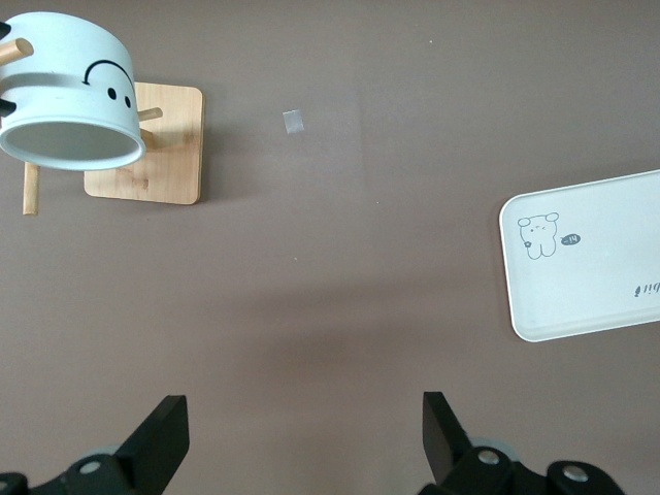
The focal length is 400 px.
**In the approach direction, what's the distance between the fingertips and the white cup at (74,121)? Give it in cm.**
12.0

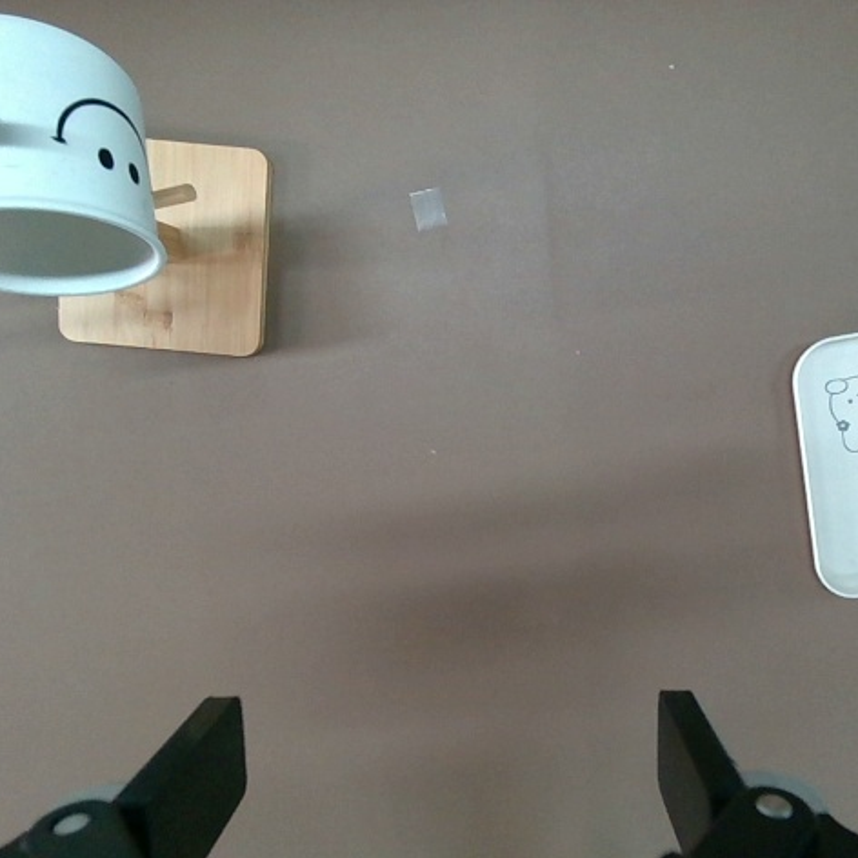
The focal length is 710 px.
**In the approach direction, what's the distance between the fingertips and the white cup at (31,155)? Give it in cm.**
12.2

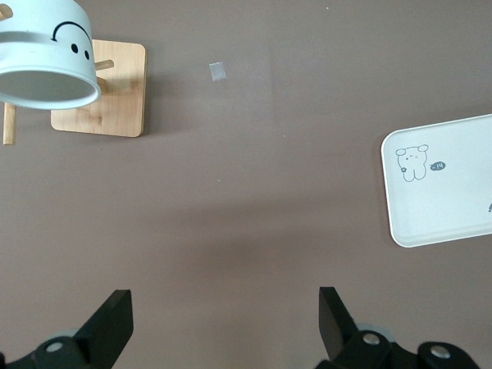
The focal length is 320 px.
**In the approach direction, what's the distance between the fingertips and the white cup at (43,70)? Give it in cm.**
11.8

